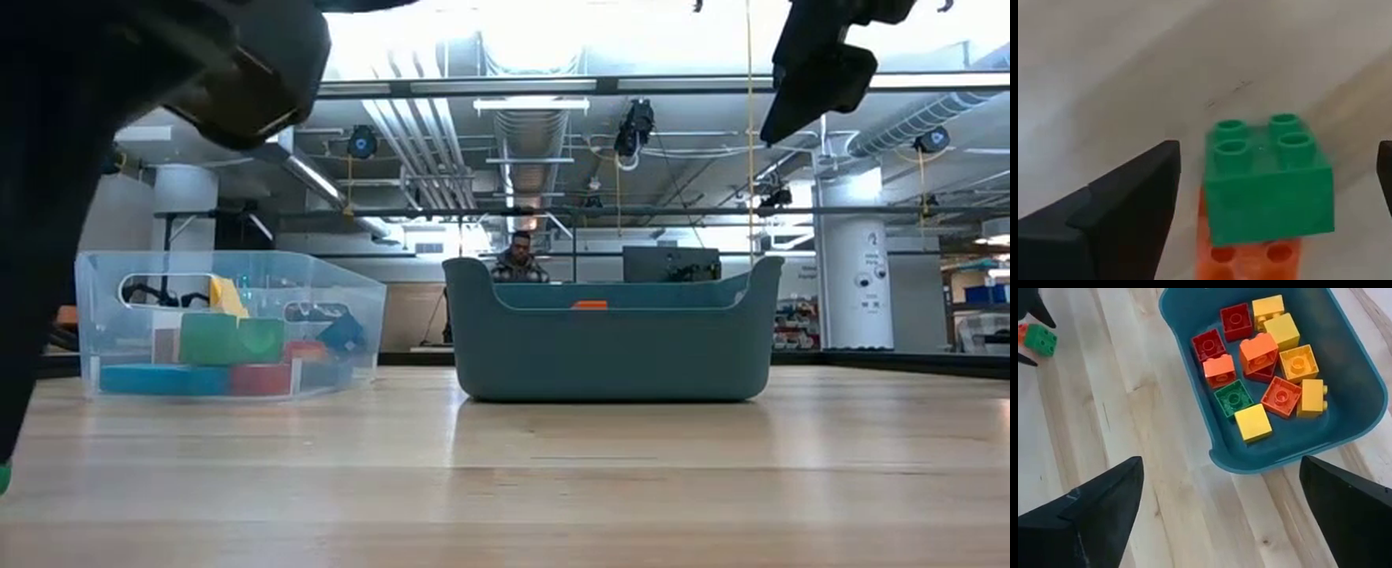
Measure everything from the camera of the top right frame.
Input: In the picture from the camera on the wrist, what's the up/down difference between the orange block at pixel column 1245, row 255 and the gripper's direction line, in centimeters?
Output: Down 2.0 centimetres
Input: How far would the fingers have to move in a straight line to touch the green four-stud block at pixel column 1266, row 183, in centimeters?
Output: 2.6 centimetres
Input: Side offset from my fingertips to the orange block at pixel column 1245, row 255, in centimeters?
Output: Left 1.1 centimetres
